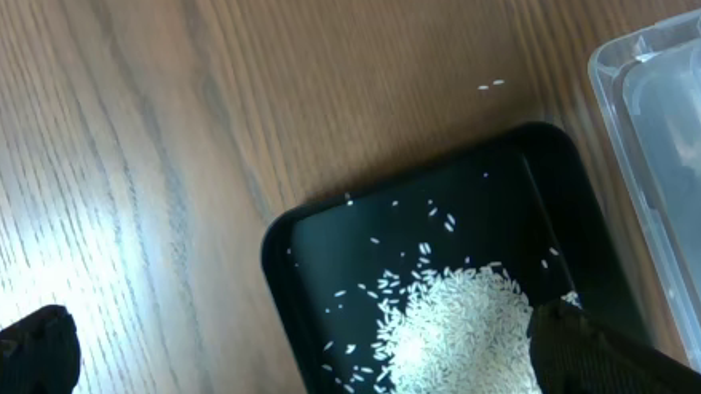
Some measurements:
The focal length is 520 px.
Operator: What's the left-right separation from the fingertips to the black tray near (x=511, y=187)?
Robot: right: 5.2 in
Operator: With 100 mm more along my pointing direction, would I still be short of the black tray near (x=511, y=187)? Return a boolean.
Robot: true
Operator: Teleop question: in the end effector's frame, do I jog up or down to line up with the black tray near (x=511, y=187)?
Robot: down
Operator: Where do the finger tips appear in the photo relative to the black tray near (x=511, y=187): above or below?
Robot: below
